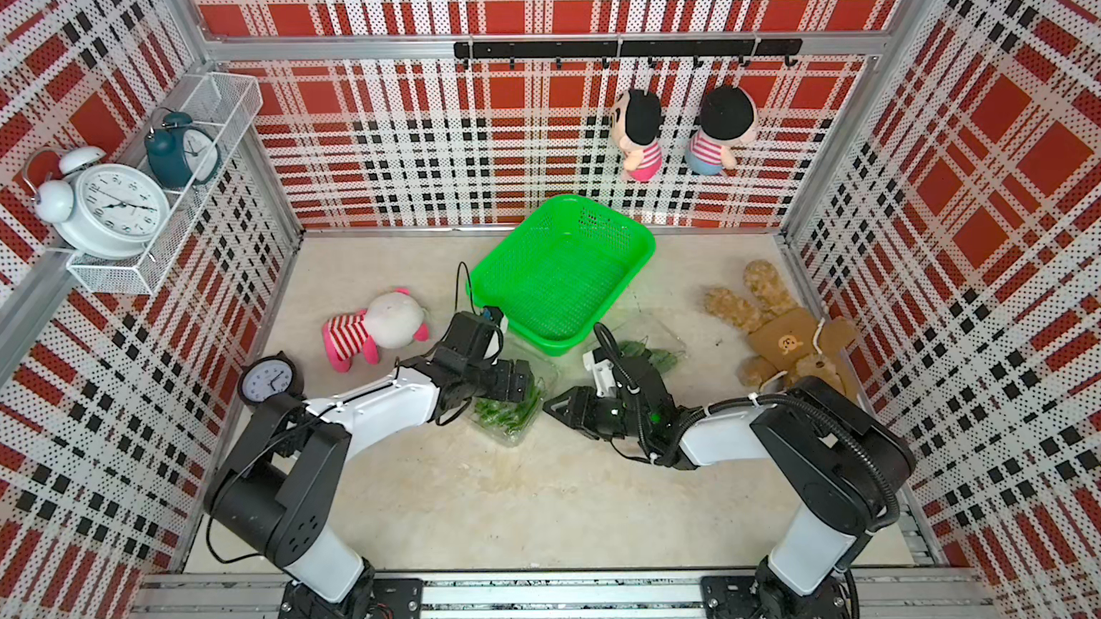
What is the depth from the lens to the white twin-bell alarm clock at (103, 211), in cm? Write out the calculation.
Opposite edges: (82, 256), (124, 166)
Physical size ≈ 12.2 cm
Apparent size = √((124 - 82)² + (256 - 166)²) = 99 px
Focal length ≈ 520 px
Distance = focal length × physical size / apparent size = 520 × 12.2 / 99 = 64.1 cm
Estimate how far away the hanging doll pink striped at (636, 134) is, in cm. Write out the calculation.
Opposite edges: (634, 88), (638, 181)
Physical size ≈ 17.1 cm
Apparent size = √((638 - 634)² + (181 - 88)²) = 93 px
Distance = focal length × physical size / apparent size = 520 × 17.1 / 93 = 95.6 cm
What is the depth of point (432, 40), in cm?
92.3
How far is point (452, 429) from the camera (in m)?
0.916
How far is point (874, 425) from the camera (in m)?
0.503
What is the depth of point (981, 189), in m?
0.764
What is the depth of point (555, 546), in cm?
80.9
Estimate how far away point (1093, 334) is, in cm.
61.5
